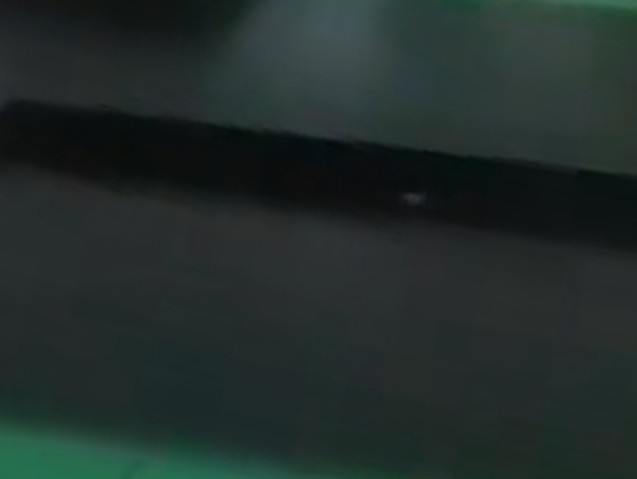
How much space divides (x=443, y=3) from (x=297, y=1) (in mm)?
85

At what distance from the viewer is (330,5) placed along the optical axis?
92.7 cm

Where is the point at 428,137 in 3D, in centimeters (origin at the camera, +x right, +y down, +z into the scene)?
(6.4, -5.9, 92.0)

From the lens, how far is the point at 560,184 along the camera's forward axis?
2.139 feet

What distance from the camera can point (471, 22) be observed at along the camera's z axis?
91.2cm

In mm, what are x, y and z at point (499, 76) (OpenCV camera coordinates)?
(104, -93, 905)

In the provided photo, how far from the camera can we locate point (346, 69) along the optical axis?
930 mm

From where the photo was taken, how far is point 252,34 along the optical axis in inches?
36.56

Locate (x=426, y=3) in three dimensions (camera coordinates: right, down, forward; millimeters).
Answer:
(63, -136, 917)

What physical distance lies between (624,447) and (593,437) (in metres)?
0.012

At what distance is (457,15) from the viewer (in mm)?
913

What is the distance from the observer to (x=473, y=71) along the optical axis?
0.910 m

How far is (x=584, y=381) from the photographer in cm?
60.1

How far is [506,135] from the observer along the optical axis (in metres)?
0.908
